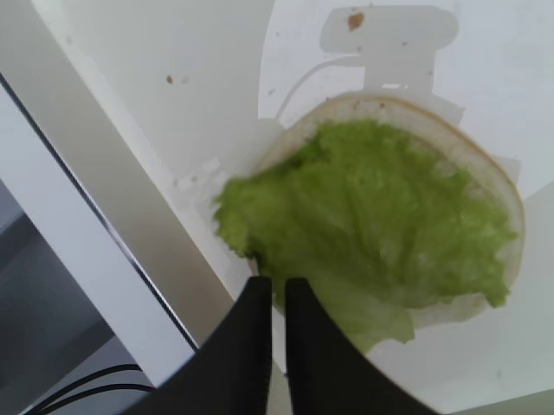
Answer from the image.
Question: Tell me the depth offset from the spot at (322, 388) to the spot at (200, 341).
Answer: ~10 centimeters

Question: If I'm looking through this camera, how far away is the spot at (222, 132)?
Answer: ~15 centimeters

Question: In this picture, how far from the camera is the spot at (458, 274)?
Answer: ~12 centimeters

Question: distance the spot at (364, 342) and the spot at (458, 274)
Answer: ~4 centimeters

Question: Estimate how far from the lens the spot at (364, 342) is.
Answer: ~15 centimeters

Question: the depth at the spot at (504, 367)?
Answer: ~16 centimeters

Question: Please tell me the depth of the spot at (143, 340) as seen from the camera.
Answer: ~20 centimeters

